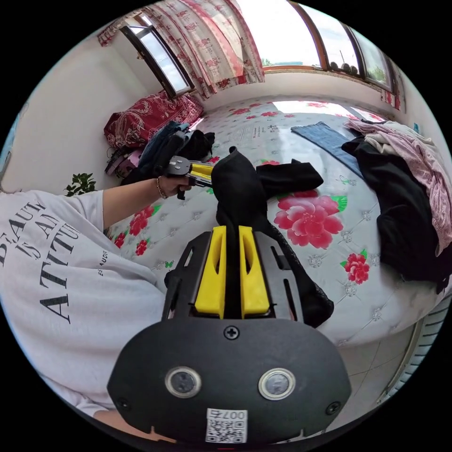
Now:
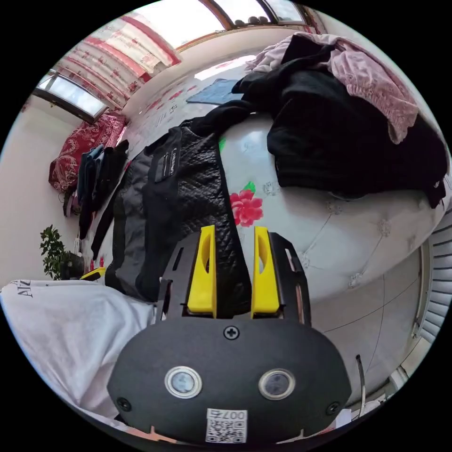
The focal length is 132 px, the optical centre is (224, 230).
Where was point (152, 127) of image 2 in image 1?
[246, 135]
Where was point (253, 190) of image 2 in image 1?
[365, 256]
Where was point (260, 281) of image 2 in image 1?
moved
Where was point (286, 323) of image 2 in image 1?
on the gripper
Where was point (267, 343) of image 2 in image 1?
on the gripper
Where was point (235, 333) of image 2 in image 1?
on the gripper
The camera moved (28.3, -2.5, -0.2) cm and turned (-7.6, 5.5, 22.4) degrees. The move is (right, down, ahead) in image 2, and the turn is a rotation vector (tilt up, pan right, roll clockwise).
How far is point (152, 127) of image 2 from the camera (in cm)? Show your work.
Match in image 1: (246, 135)
Lens distortion: too large to triangulate
Depth ≈ 62.2 cm
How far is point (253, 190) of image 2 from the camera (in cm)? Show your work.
Match in image 1: (365, 256)
Lens distortion: too large to triangulate
Depth ≈ 25.9 cm
